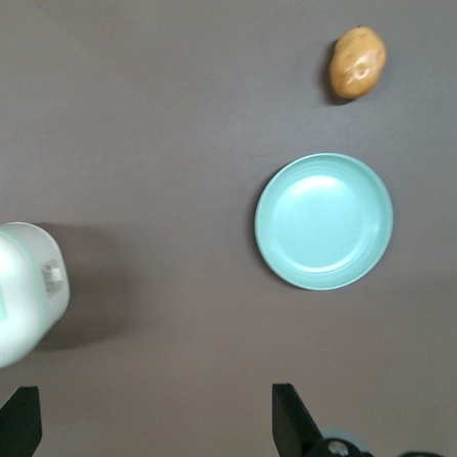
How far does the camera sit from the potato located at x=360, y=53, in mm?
510
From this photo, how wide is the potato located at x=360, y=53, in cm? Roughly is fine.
7
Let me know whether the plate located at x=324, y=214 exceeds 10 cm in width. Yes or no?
yes
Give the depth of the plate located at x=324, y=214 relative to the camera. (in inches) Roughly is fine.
23
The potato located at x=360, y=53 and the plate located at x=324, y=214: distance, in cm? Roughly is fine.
22
